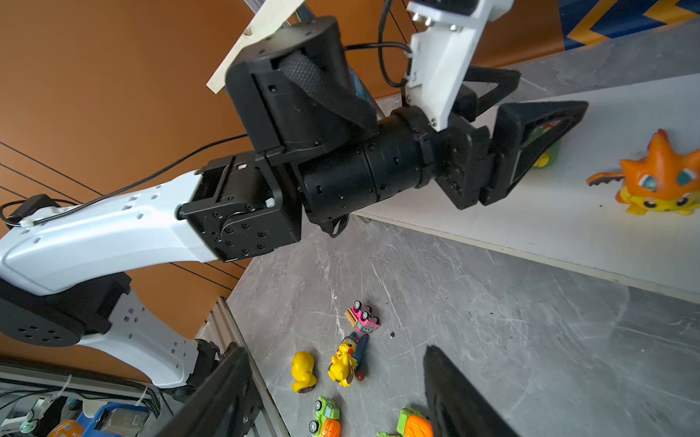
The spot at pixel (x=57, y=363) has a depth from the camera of 57.7cm.
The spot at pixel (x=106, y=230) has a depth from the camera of 18.2cm.
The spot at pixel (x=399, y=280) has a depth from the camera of 41.4cm.
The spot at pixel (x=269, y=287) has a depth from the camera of 63.5cm.
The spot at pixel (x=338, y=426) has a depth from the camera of 34.8cm.
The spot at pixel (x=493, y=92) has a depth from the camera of 24.1cm.
